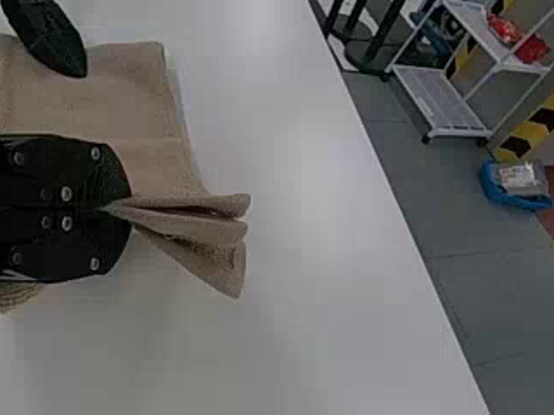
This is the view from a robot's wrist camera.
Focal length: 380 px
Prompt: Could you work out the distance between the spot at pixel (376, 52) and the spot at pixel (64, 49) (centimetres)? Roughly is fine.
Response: Approximately 218 centimetres.

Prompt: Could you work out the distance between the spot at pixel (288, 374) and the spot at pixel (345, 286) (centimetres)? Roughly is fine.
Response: Approximately 10 centimetres.

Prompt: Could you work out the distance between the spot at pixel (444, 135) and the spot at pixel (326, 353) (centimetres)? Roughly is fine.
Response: Approximately 204 centimetres.

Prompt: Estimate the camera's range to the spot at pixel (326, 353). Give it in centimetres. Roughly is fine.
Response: It's about 31 centimetres away.

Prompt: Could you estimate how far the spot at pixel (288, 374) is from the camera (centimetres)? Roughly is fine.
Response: Somewhere near 29 centimetres.

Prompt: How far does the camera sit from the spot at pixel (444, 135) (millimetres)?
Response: It's about 2083 millimetres away.

